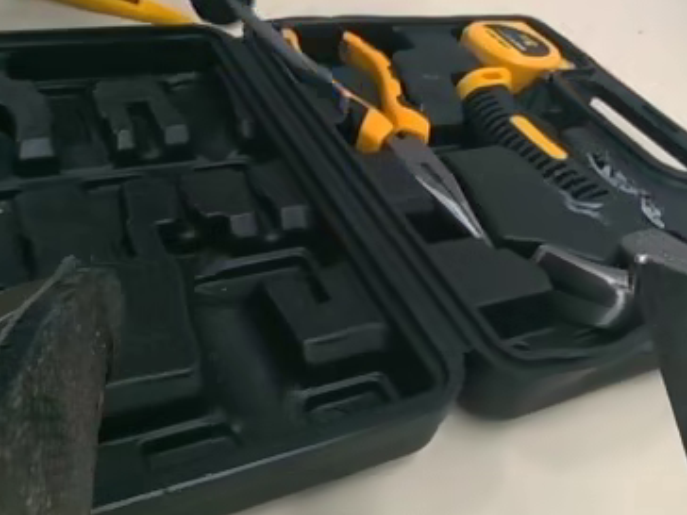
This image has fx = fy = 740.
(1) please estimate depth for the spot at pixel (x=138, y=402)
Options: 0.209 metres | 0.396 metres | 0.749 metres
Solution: 0.209 metres
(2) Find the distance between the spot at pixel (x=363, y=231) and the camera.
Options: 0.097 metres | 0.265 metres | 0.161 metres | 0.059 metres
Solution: 0.265 metres
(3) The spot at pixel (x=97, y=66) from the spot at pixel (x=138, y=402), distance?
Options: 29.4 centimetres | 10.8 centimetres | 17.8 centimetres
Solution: 17.8 centimetres
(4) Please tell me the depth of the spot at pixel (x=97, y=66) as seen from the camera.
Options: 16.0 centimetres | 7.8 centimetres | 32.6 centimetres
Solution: 32.6 centimetres
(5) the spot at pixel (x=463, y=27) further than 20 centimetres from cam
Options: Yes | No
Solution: Yes
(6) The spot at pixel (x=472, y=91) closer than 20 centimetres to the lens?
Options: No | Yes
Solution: No
